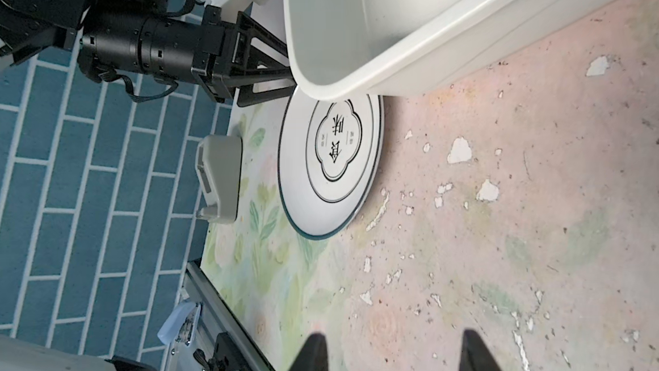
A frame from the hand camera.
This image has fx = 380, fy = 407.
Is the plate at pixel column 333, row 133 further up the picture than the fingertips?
yes
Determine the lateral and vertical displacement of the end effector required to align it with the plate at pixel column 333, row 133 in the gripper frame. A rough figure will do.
left 5 cm; down 9 cm
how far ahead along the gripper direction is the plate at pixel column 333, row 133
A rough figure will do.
about 29 cm
